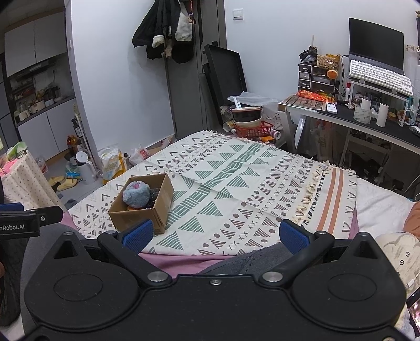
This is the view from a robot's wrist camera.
Measured from the camera, the point at (190, 7) is 44.0 inches away.
When the brown cardboard box near (133, 216) and the patterned blanket near (236, 183) are compared by camera distance, the farther is the patterned blanket.
The depth of the point at (201, 13) exceeds that of the point at (352, 172) by 20.4 inches.
Relative to the camera, the fluffy grey-blue plush ball near (136, 194) sits at a depth of 22.9 inches.
Looking through the camera, the desk near (367, 123) is about 23.6 inches away.
Between the point at (180, 234) and the point at (237, 47), the one lying at greater depth is the point at (237, 47).
Relative to the camera, the point at (308, 26) sits at a depth of 32.2 inches.
The picture puts the point at (213, 181) at a depth of 28.7 inches.
